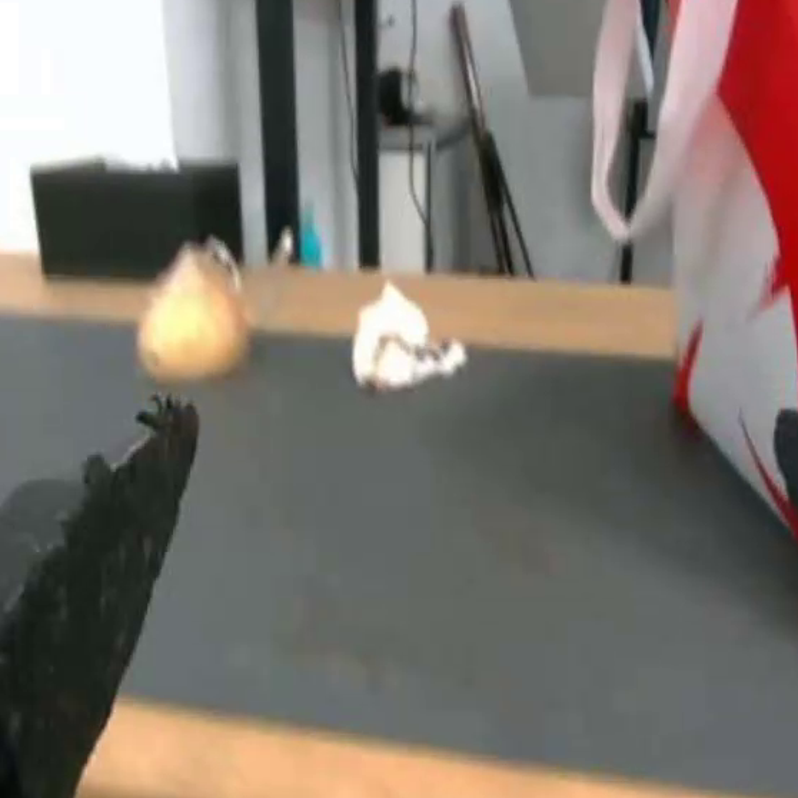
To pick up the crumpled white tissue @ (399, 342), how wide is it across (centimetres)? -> 7.3 centimetres
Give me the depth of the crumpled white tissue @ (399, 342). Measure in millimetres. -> 555 millimetres
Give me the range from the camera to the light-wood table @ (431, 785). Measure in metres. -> 0.253 metres
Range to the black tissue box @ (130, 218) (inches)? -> 30.8 inches
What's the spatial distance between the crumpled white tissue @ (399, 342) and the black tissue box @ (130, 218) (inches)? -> 16.0 inches
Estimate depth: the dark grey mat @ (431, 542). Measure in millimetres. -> 373 millimetres
